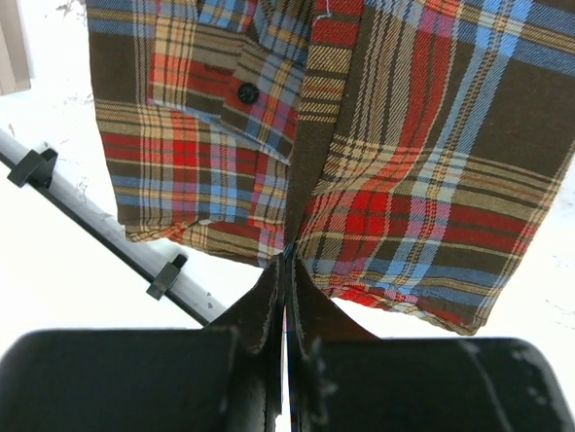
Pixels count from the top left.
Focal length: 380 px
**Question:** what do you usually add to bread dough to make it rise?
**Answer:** yeast

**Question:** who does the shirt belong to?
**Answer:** can't tell from the photo

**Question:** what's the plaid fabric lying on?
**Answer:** a white surface

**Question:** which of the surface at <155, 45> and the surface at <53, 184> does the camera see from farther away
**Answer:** The surface at <53, 184>

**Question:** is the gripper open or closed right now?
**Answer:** it looks closed, with the fingertips together at the fabric.

